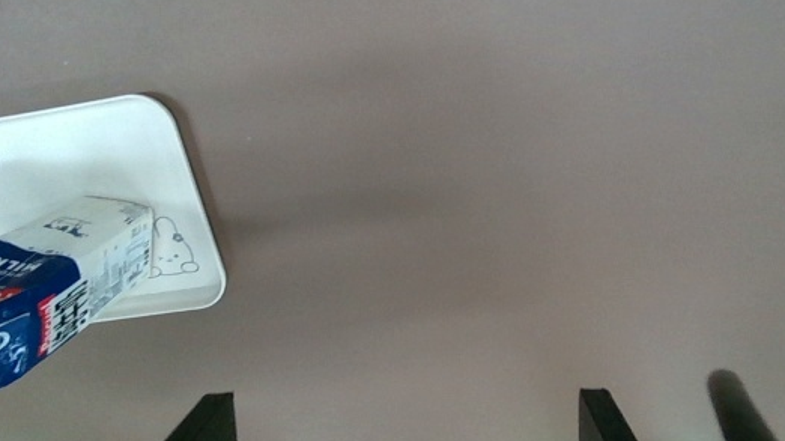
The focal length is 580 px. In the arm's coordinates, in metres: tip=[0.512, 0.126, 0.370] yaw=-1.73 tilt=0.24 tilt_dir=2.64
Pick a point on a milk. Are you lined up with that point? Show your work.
Milk: pixel (51, 283)
Going straight down, the gripper lands at: (463, 114)
Error right in the image: about -0.299 m
Error up in the image: about -0.099 m
Image right, in the arm's axes = (cos(yaw), sin(yaw)) = (cos(-1.73), sin(-1.73)) = (-0.159, -0.987)
Image up, in the arm's axes = (-sin(yaw), cos(yaw)) = (0.987, -0.159)
Move = error right * image right + error up * image up = -0.299 * (-0.159, -0.987) + (-0.099) * (0.987, -0.159) = (-0.050, 0.311) m
Goal = tip + move = (0.512, 0.126) + (-0.050, 0.311) = (0.462, 0.437) m
Distance to move = sqrt((-0.050)^2 + 0.311^2) = 0.315 m
Lined up (within 0.02 m)? 0.315 >= 0.02, so no
